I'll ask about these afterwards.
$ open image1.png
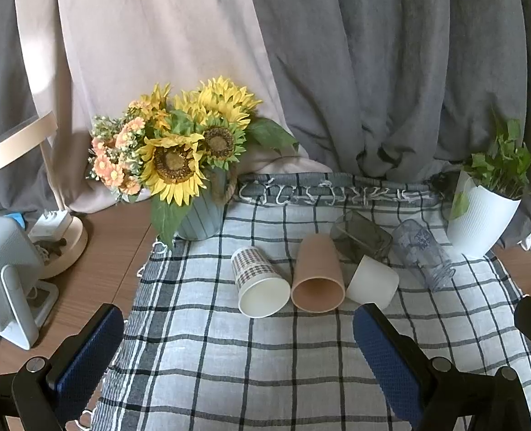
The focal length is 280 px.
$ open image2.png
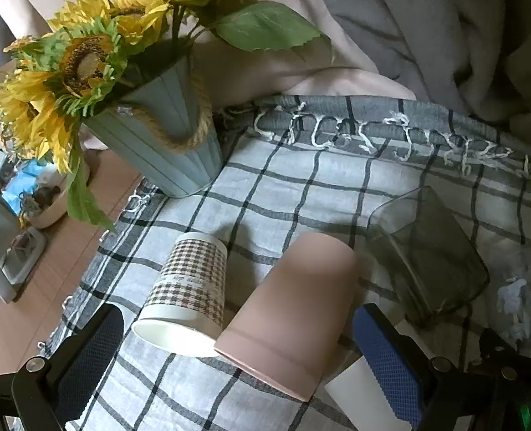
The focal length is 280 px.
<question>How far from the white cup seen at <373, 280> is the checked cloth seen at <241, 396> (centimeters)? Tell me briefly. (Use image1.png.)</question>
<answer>About 23.0 centimetres apart.</answer>
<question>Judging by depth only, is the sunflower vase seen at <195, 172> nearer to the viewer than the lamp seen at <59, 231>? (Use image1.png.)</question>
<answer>Yep</answer>
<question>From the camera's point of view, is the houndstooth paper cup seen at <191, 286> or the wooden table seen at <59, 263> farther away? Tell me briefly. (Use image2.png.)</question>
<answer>The wooden table sits farther back.</answer>
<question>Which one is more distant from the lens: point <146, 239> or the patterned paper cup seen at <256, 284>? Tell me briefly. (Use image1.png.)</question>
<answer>Farther: point <146, 239></answer>
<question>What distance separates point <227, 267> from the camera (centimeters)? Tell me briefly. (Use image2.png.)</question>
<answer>I'd estimate 26.8 centimetres.</answer>
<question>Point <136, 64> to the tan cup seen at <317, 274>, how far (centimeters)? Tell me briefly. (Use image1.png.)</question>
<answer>Estimated: 45.7 centimetres.</answer>
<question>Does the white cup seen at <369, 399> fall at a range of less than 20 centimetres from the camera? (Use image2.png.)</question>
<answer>Yep</answer>
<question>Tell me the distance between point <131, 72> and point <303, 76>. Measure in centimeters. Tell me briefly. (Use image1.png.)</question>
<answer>About 31.1 centimetres apart.</answer>
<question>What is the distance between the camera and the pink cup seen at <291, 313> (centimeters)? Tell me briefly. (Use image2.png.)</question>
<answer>15.9 centimetres or so.</answer>
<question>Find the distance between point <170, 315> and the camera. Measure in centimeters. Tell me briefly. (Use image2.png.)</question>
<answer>It's about 17.5 centimetres away.</answer>
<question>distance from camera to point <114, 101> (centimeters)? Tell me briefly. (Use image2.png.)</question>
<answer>It's about 20.4 centimetres away.</answer>
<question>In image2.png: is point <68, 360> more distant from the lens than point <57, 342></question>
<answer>Nope</answer>
